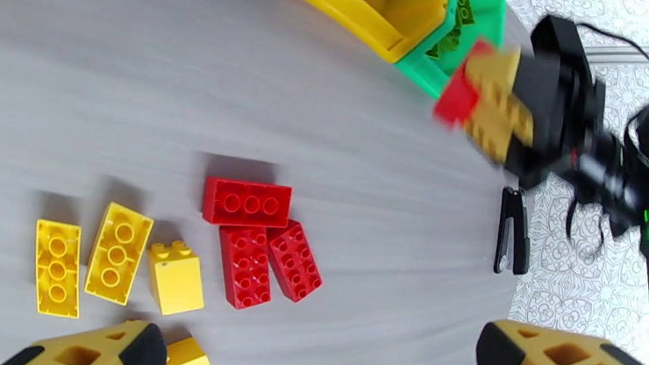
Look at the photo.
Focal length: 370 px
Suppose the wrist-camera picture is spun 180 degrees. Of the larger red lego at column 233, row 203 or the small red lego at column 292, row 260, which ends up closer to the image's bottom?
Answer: the larger red lego
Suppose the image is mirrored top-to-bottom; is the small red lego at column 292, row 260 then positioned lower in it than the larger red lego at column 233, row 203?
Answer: no
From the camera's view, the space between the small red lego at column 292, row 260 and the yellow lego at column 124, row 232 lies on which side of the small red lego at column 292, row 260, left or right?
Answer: left
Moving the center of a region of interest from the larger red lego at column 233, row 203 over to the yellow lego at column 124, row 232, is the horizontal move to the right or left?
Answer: left
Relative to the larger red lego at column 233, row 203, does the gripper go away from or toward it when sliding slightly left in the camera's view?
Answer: toward
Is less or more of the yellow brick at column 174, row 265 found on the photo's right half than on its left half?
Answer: less
